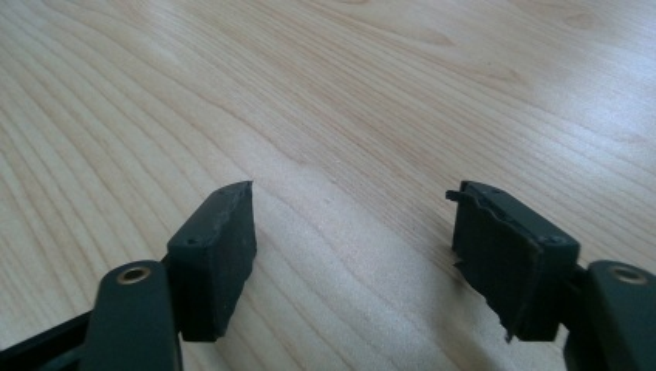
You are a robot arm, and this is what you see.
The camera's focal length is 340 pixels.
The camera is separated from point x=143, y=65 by 150 mm.
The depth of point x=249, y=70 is 148 mm.
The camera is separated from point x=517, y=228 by 67 mm.
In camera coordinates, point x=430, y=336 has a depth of 93 mm.
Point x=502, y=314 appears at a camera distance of 72 mm.
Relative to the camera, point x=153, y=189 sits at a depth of 118 mm.
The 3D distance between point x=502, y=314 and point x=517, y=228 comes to 20 mm.
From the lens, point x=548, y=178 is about 119 mm away.
